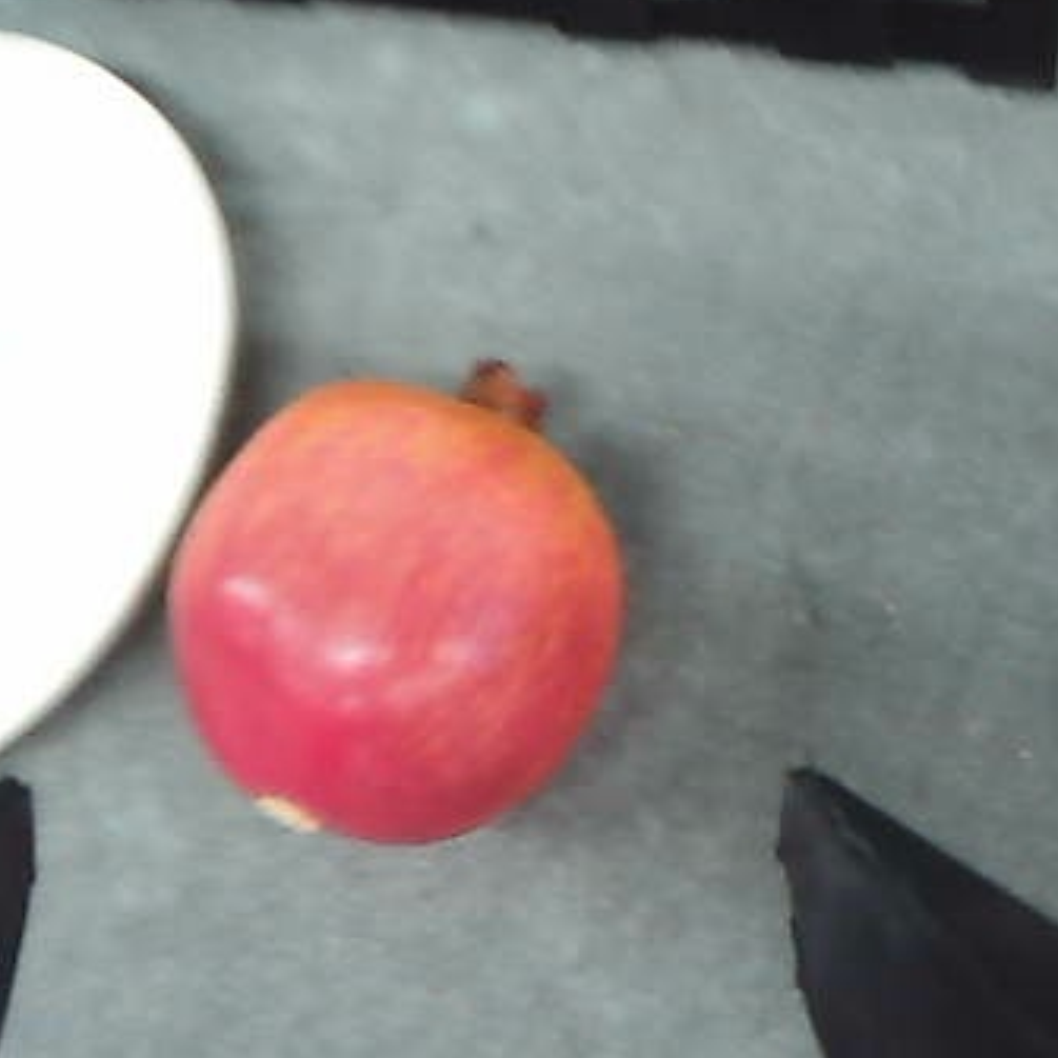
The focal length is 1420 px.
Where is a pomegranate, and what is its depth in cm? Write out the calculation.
Location: (393, 607)
Opposite edges: (284, 410), (507, 810)
Apparent size = √((507 − 284)² + (810 − 410)²) = 458 px
True size ≈ 7.5 cm
Depth = focal length × true size / apparent size = 1420 × 7.5 / 458 = 23.3 cm
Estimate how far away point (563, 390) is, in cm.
29.6
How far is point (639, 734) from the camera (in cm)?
26.6
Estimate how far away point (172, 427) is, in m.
0.314
